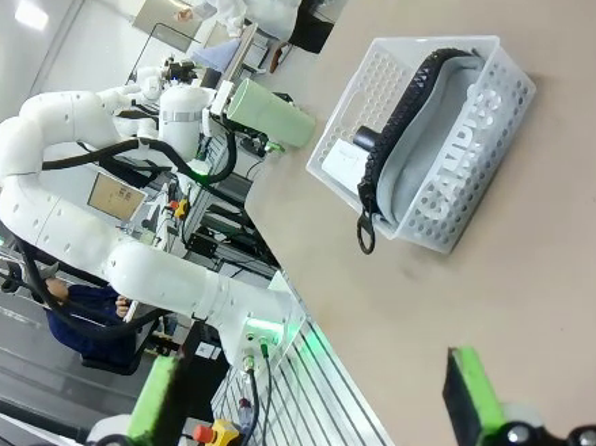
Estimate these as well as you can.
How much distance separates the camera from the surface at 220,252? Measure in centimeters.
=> Maybe 252 cm.
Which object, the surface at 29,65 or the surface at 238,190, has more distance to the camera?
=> The surface at 29,65, it's more distant.
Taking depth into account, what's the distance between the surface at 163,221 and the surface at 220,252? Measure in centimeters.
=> Somewhere around 35 cm.
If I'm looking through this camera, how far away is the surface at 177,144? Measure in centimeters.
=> Its depth is about 109 cm.
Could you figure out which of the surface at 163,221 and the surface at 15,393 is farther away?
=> the surface at 15,393
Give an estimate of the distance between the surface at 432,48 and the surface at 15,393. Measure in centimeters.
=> Roughly 402 cm.
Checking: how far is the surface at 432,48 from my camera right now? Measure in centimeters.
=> Roughly 53 cm.
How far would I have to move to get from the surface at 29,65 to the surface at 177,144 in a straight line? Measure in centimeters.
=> Somewhere around 413 cm.
